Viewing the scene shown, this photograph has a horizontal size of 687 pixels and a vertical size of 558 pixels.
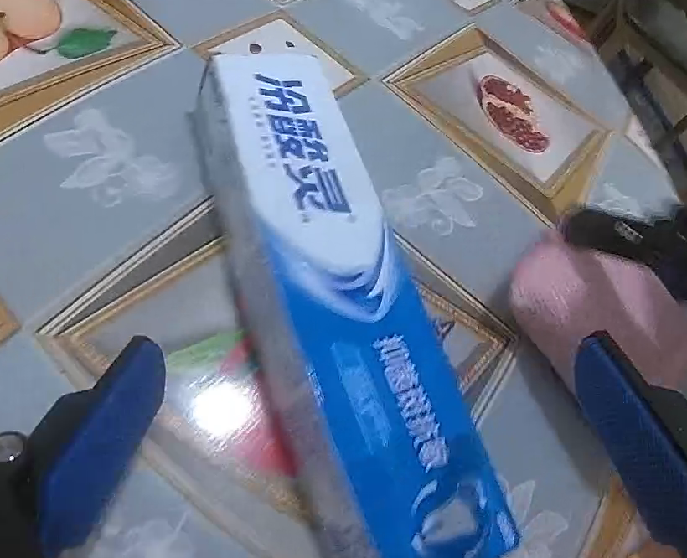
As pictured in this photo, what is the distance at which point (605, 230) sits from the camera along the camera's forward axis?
7.65 inches

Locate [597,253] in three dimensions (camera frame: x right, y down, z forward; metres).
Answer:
(0.109, -0.008, 0.202)

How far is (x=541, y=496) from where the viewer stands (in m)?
0.186

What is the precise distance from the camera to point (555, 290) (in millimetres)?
203

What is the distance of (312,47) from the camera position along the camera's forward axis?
0.259 metres

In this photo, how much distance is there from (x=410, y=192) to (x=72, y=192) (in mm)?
148

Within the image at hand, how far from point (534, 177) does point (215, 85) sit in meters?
0.185

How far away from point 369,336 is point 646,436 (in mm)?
87

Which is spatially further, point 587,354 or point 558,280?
point 558,280

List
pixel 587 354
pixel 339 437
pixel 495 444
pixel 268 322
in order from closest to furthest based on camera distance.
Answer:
pixel 587 354 < pixel 339 437 < pixel 268 322 < pixel 495 444

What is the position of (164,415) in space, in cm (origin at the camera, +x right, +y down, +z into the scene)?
(-5.7, 4.5, 15.4)

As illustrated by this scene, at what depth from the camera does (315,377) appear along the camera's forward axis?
14.3 centimetres

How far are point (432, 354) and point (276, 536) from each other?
0.077 m

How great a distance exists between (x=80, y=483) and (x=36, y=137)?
0.153 meters

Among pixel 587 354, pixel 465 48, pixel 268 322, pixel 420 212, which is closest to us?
pixel 587 354

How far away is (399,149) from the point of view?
0.805 ft

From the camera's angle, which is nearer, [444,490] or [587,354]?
[587,354]

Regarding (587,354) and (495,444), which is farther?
(495,444)

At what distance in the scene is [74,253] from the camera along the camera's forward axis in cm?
16.5

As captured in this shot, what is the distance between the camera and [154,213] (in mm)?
184

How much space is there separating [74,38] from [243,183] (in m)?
0.132

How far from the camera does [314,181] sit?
173 millimetres

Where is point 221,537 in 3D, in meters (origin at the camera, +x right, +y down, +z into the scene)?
(-0.038, 0.082, 0.143)
